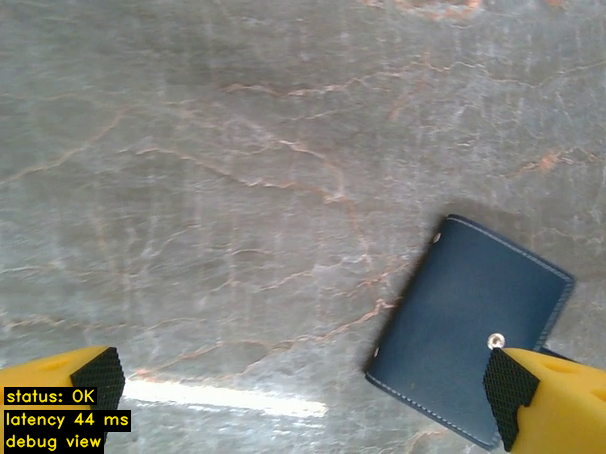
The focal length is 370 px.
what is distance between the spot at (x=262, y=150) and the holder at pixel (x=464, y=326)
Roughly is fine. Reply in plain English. ~14 centimetres
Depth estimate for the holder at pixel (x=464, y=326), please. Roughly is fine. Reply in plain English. About 20 centimetres from the camera.
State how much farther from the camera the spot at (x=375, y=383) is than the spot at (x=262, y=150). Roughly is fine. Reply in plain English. Just about 3 centimetres.
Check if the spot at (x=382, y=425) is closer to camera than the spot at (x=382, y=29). no
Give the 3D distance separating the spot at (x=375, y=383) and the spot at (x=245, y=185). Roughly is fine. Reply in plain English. I'd say 13 centimetres.
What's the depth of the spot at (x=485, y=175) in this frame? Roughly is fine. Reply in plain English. The spot at (x=485, y=175) sits about 23 centimetres away.
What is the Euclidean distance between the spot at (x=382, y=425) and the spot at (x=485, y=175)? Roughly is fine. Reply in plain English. Straight line: 16 centimetres.
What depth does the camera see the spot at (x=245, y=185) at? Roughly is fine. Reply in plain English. Estimated at 17 centimetres.
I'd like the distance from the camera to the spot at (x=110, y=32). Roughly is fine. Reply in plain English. Roughly 15 centimetres from the viewpoint.
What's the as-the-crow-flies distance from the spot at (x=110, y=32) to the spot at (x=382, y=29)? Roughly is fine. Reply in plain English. About 13 centimetres.
